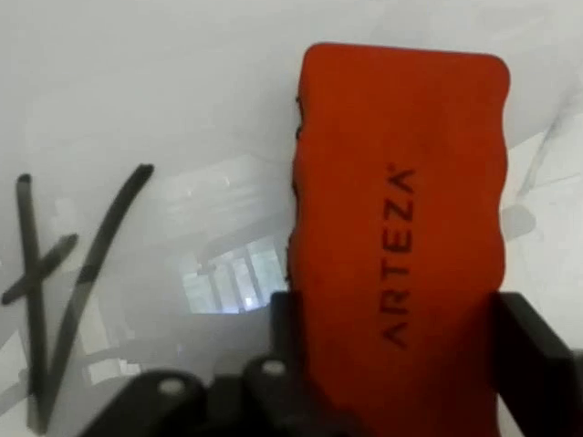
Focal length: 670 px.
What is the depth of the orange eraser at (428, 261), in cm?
16.5
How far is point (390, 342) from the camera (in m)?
0.16
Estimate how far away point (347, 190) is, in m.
0.17
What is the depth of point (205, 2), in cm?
20.3
